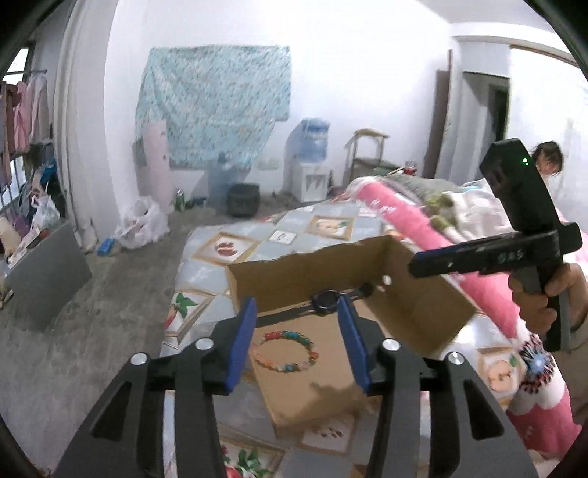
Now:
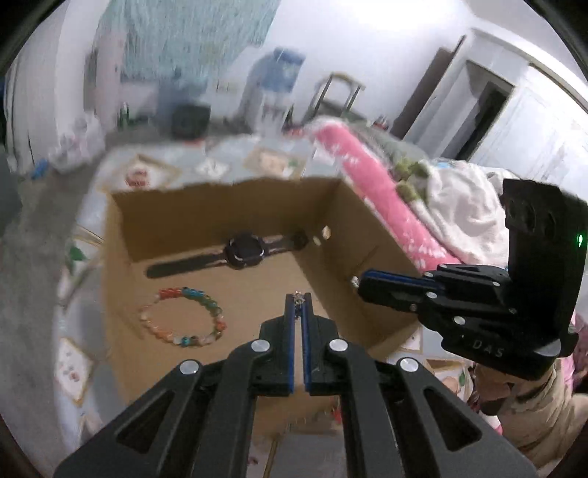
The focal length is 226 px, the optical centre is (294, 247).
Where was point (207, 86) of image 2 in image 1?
[251, 166]
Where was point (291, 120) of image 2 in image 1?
[333, 185]
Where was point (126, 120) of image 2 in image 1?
[183, 203]
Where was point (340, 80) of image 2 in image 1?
[365, 136]
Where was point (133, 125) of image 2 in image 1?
[190, 208]
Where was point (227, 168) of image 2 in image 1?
[294, 236]
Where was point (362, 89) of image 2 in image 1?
[386, 139]
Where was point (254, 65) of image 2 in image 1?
[287, 140]
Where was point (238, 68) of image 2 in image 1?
[274, 145]
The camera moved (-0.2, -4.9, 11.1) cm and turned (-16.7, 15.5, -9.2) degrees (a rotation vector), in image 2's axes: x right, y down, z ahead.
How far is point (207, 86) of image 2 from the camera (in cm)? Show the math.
Match in image 1: (251, 166)
Lens distortion: too large to triangulate
Depth: about 127.8 cm
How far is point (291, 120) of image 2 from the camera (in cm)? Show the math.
Match in image 1: (333, 185)
Lens distortion: too large to triangulate
Depth: about 173.0 cm
